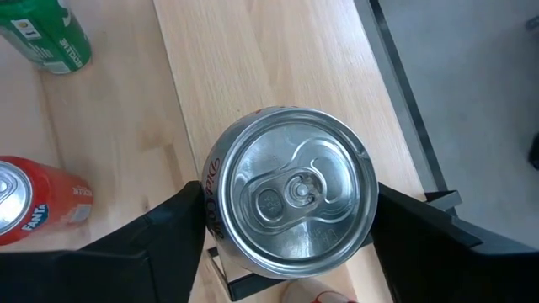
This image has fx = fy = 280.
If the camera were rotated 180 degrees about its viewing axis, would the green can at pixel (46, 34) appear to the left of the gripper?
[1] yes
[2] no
[2]
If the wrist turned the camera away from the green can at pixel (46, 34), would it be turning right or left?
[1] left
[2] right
[2]
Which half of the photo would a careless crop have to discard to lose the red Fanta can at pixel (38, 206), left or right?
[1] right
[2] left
[2]
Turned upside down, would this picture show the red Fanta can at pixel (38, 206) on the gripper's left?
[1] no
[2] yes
[1]
